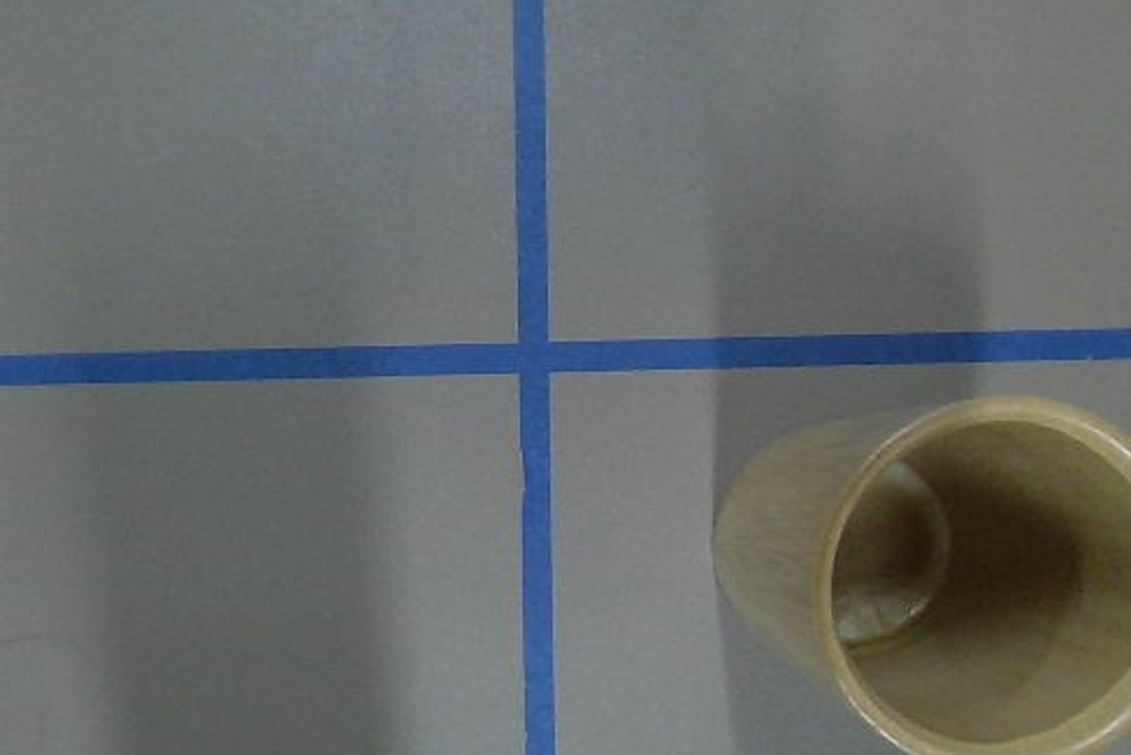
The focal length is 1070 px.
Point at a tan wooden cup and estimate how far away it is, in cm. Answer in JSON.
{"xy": [992, 584], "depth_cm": 31.6}
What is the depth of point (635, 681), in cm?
35.6
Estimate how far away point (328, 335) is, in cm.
35.0
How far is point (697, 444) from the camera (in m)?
0.351
